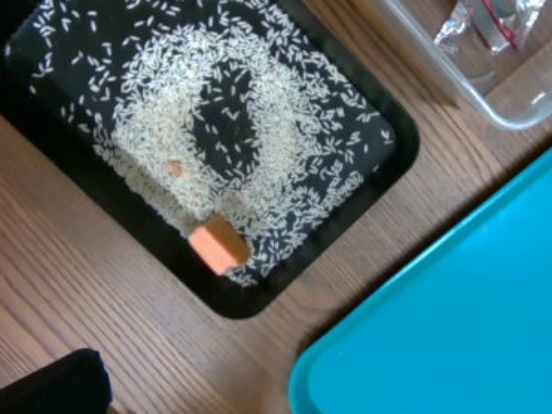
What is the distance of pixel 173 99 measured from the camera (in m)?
0.354

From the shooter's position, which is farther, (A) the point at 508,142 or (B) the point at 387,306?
(B) the point at 387,306

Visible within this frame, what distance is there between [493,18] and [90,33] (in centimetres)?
27.5

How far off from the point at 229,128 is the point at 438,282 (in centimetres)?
19.2

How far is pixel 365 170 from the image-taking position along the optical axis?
0.348 metres

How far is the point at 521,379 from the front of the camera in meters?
0.362

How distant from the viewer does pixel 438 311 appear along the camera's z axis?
0.360m

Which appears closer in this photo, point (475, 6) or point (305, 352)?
point (475, 6)

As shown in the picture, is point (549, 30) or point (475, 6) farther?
point (549, 30)

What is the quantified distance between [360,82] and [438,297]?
6.72 inches

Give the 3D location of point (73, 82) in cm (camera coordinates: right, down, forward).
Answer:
(-14.2, -8.8, 36.1)

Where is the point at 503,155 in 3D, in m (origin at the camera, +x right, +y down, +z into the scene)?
(0.167, -0.038, 0.336)

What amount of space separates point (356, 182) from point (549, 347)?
0.202 metres

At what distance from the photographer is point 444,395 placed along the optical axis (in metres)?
0.372

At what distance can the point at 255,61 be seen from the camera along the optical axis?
1.125ft

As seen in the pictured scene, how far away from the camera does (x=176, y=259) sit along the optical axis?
36.3 centimetres

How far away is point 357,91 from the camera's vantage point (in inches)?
13.32

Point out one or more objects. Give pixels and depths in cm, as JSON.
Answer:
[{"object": "orange cube", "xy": [219, 246], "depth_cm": 33.0}]
